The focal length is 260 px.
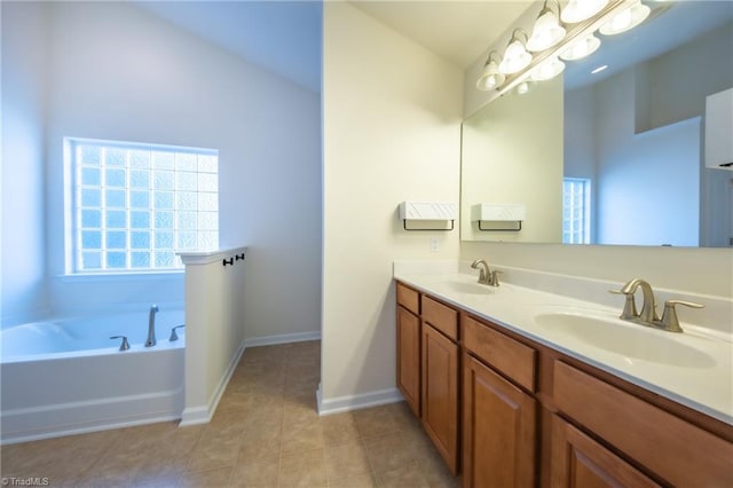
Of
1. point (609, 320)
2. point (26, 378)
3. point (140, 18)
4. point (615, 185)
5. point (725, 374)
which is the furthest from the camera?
point (140, 18)

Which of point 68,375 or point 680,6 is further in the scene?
point 68,375

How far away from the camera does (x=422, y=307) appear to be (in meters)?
1.43

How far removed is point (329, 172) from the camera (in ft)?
5.42

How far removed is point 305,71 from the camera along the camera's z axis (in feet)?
8.49

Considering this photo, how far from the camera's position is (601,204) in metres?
1.11

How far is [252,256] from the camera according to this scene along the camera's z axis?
2764 mm

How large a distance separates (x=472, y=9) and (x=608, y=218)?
1371 millimetres

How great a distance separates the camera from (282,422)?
160cm

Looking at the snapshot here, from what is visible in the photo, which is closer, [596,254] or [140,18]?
[596,254]

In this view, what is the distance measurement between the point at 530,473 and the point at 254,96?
133 inches

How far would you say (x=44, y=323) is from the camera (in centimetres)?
208

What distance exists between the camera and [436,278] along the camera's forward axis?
1.71 meters

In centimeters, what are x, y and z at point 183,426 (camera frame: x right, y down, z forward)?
(-109, 109, 155)

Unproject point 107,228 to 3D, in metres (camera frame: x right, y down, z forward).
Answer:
(-2.58, -0.15, 2.57)

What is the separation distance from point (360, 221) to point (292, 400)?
1.34 m

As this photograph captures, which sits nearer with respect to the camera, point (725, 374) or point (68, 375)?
point (725, 374)

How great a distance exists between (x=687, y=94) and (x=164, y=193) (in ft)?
12.1

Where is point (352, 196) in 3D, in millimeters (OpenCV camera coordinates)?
(-94, -312, 1698)

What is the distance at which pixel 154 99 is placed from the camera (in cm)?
249

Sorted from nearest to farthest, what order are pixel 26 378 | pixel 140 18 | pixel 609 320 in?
pixel 609 320 < pixel 26 378 < pixel 140 18

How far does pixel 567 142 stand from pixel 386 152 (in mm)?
985

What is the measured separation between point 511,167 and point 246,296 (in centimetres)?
267
